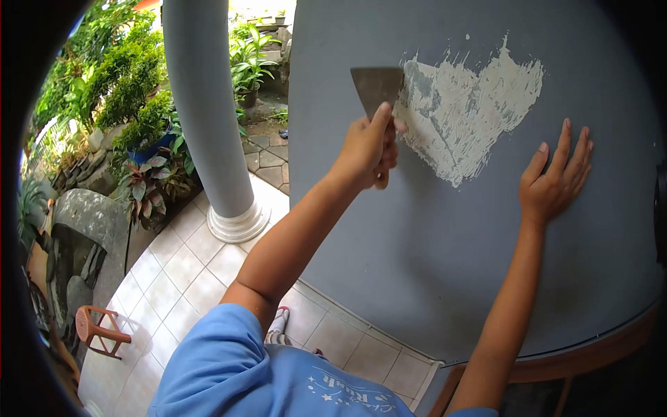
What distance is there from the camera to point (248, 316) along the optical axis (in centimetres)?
21.6

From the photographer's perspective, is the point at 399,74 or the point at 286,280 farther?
the point at 286,280

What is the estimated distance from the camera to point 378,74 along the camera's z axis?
244mm

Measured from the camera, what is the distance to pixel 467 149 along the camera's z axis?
0.27m

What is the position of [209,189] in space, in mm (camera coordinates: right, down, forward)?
(-811, -146, 1105)

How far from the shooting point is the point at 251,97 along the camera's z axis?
2.04m

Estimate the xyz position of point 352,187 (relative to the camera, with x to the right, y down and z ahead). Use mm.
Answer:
(10, -32, 262)

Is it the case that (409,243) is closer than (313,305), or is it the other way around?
(409,243)

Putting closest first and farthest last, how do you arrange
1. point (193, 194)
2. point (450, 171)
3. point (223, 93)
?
point (450, 171) → point (223, 93) → point (193, 194)

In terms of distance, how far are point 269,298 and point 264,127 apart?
2329 millimetres

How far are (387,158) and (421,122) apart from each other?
8.7cm

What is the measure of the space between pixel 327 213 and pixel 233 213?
1.31m

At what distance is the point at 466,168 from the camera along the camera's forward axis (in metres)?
0.29

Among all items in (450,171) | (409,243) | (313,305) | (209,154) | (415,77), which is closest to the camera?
(415,77)

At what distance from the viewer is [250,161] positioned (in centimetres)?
187.2

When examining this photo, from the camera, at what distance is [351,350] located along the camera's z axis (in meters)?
1.17

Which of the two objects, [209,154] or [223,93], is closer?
[223,93]

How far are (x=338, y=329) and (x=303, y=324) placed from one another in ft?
0.75

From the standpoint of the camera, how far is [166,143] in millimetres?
1158

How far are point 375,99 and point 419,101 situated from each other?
0.212 ft

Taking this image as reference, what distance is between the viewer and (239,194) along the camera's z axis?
49.44 inches

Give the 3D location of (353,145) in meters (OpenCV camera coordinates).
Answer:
(0.013, -0.082, 0.251)

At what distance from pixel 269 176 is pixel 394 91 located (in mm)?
1703
